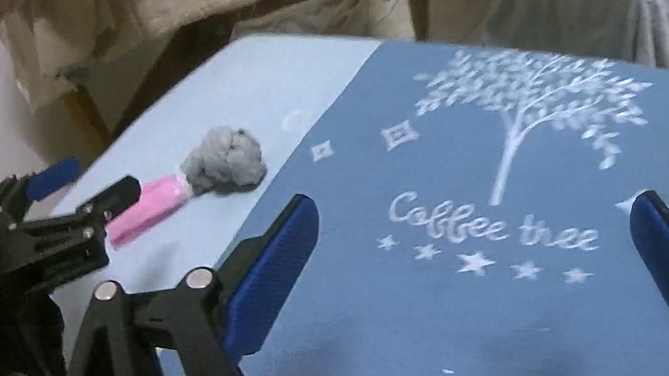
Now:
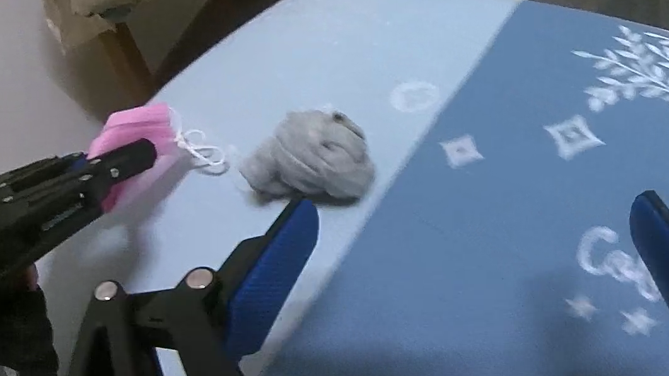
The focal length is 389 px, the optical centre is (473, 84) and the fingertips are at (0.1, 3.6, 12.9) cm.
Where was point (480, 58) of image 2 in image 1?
[345, 88]
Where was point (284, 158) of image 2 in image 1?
[206, 155]
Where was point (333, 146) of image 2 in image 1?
[237, 148]
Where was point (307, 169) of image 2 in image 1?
[220, 161]
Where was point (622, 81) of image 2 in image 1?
[446, 93]
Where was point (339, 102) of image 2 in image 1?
[244, 123]
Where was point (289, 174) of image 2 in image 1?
[209, 166]
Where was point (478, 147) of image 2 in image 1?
[332, 147]
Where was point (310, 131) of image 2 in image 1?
[222, 137]
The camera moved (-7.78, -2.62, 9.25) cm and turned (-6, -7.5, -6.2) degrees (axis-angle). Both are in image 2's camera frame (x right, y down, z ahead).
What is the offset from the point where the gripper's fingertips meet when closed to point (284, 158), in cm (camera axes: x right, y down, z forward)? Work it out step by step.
Same point in image 1: (206, 155)
Lens distortion: too large to triangulate
Estimated depth ~ 16.8 cm
Right of the camera ~ -9.1 cm
Down from the camera ~ 3.5 cm
Offset = (right, down, depth) - fingertips = (-9.1, 3.5, 16.8) - (0.1, 3.6, 12.9) = (-9.2, -0.1, 3.9) cm
Is that point where the fingertips would close? no
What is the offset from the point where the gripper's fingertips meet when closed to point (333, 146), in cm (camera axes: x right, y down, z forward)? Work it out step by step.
Same point in image 1: (237, 148)
Lens distortion: too large to triangulate
Estimated depth ~ 17.7 cm
Right of the camera ~ -6.8 cm
Down from the camera ~ 3.0 cm
Offset = (right, down, depth) - fingertips = (-6.8, 3.0, 17.7) - (0.1, 3.6, 12.9) = (-6.9, -0.6, 4.8) cm
Is that point where the fingertips would close? no
